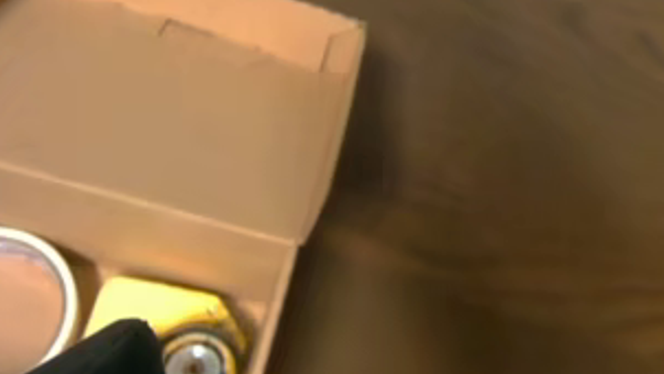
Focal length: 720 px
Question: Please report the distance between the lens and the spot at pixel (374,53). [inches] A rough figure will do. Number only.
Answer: 21

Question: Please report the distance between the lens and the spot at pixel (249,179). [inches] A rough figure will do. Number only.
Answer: 15

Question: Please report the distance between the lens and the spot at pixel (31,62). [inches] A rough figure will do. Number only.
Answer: 15

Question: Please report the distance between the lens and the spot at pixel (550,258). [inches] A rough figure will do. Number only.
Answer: 19

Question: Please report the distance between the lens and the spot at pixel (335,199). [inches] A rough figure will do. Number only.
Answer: 19

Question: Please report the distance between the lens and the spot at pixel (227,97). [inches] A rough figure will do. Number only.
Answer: 16

